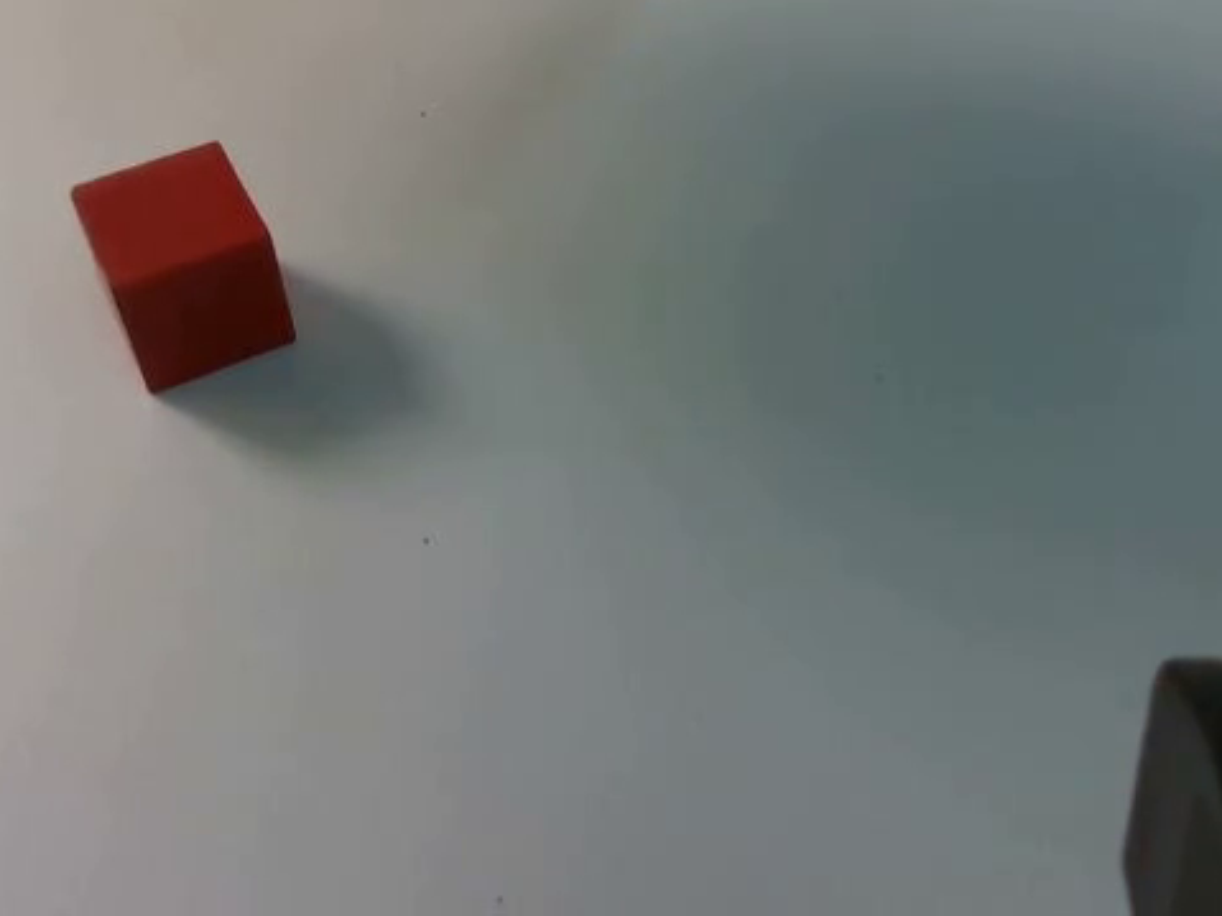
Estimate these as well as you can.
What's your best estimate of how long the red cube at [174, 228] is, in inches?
Around 2.7 in.

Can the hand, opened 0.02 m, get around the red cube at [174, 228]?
No.

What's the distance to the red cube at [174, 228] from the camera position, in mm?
Around 472 mm.

